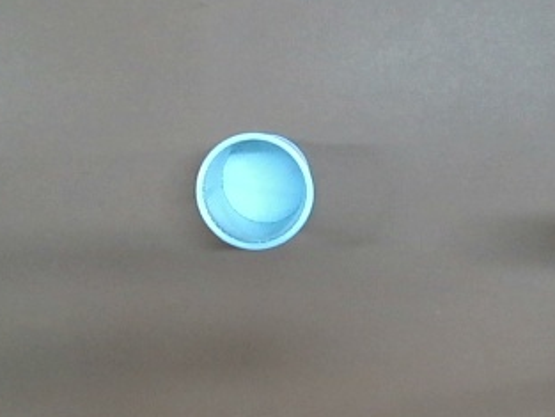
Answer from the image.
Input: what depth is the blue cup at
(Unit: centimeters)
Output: approx. 62.5 cm
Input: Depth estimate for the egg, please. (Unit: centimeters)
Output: I'd need a view that shows the egg, and this one doesn't.
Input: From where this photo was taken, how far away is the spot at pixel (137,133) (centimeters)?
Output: approx. 63.5 cm
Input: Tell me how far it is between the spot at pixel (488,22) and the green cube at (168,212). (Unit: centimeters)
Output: I don't see a green cube.
